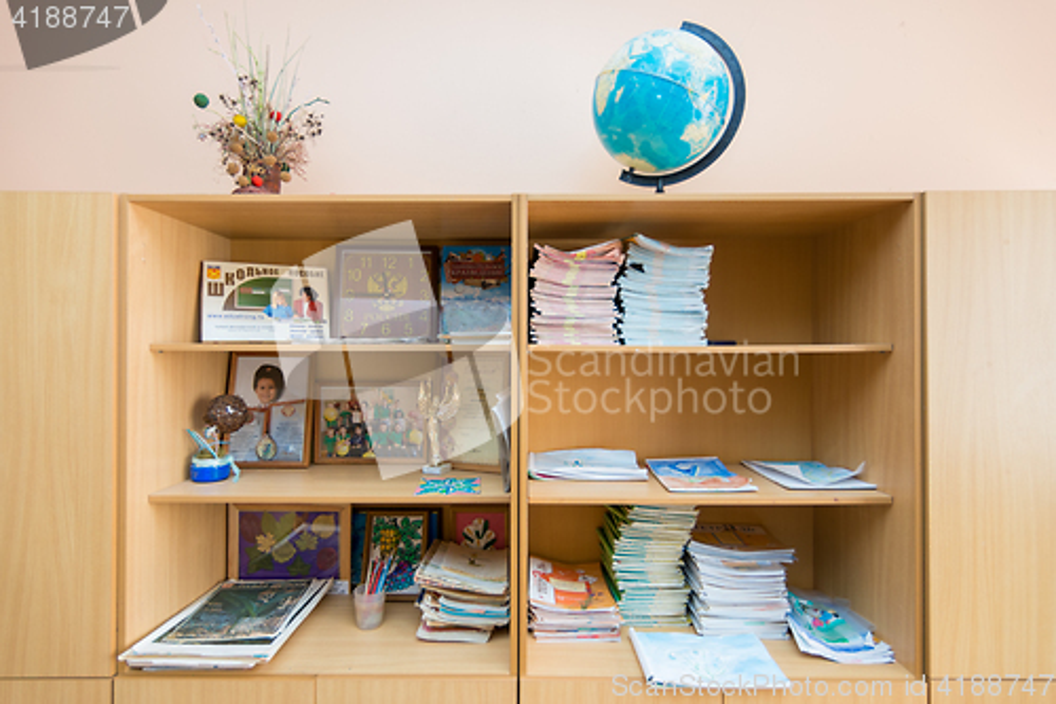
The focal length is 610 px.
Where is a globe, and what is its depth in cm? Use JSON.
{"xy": [664, 100], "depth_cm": 112.7}
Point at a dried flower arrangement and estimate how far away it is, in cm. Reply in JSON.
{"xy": [260, 119], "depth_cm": 129.2}
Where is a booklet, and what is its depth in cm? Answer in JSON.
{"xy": [698, 474], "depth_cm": 132.7}
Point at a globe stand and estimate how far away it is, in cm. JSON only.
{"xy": [725, 136], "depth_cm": 123.2}
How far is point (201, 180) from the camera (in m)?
1.510
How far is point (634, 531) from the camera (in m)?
1.330
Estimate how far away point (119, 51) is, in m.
1.517
